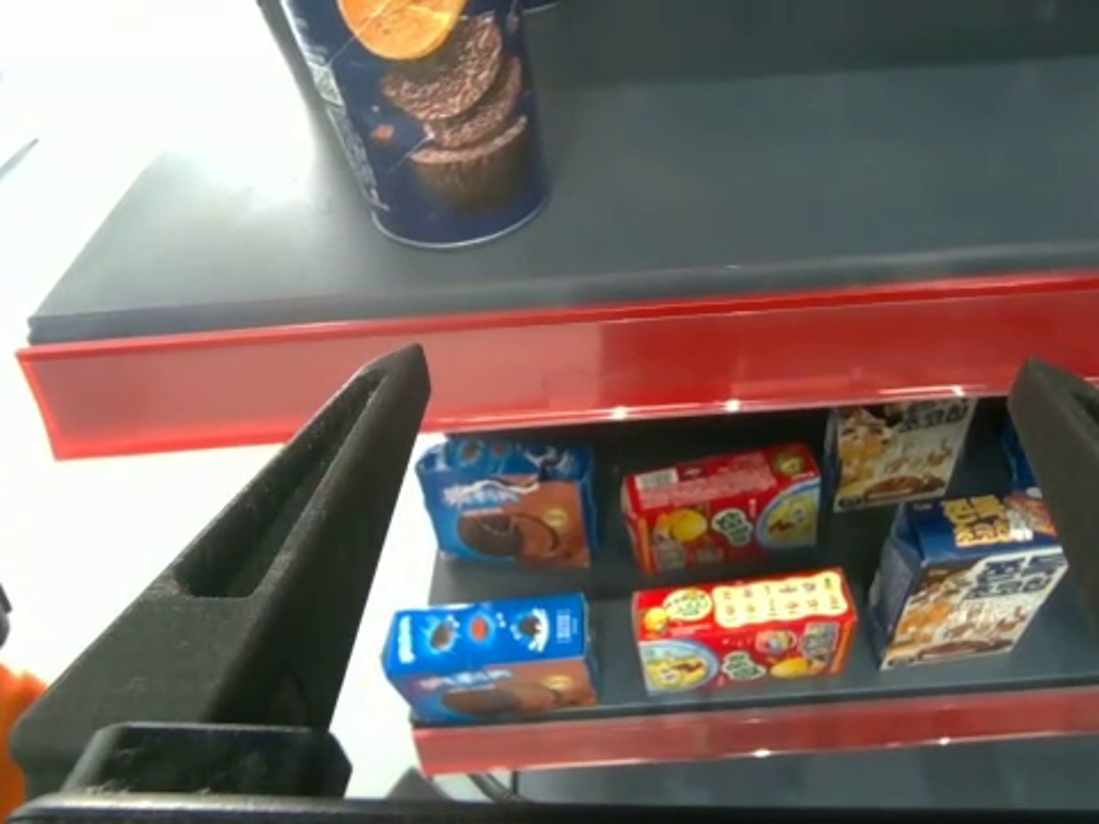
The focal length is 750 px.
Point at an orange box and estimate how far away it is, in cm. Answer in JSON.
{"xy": [763, 628], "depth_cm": 49.8}
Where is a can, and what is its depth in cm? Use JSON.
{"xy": [417, 60], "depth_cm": 20.7}
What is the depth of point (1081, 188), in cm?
26.4
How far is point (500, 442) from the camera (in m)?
0.557
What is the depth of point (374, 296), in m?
0.234
